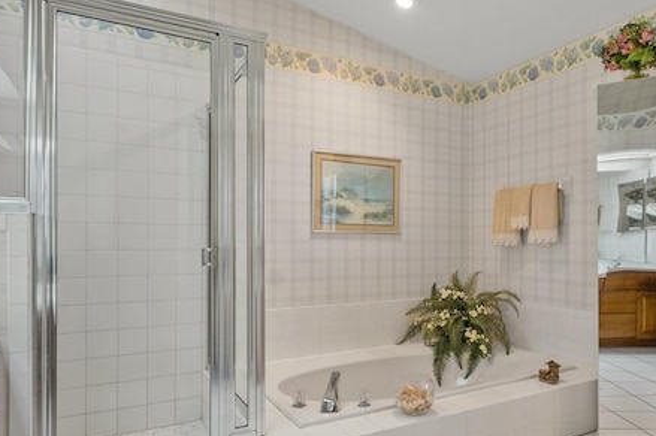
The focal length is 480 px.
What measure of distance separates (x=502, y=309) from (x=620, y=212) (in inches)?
50.1

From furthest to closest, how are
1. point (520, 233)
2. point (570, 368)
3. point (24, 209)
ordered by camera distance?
point (520, 233) > point (570, 368) > point (24, 209)

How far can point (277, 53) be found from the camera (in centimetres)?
318

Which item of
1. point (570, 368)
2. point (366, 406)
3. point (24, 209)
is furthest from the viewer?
point (570, 368)

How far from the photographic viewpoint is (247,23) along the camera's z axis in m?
3.13

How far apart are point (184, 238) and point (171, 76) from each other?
77 centimetres

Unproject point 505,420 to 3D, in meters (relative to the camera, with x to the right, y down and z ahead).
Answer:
(0.90, 1.03, 2.28)

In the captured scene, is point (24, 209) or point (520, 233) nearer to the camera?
point (24, 209)

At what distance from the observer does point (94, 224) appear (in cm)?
225

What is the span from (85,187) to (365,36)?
6.98 ft

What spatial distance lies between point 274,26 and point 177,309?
1.89m

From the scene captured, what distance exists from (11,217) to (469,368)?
256 centimetres

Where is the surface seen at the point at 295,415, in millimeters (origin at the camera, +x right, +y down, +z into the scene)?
(-143, 895, 2134)

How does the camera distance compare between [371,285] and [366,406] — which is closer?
[366,406]

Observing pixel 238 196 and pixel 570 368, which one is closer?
pixel 238 196

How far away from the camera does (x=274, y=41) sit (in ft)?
10.4

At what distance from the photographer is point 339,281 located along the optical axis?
3.29 metres

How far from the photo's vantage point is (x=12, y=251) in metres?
1.73

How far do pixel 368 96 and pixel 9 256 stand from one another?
7.84ft

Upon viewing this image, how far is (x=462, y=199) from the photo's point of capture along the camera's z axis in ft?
12.4

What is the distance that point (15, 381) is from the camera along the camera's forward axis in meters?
1.71

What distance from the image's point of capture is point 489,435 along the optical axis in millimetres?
2234

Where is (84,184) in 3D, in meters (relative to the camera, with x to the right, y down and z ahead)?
(-1.00, -0.13, 2.16)
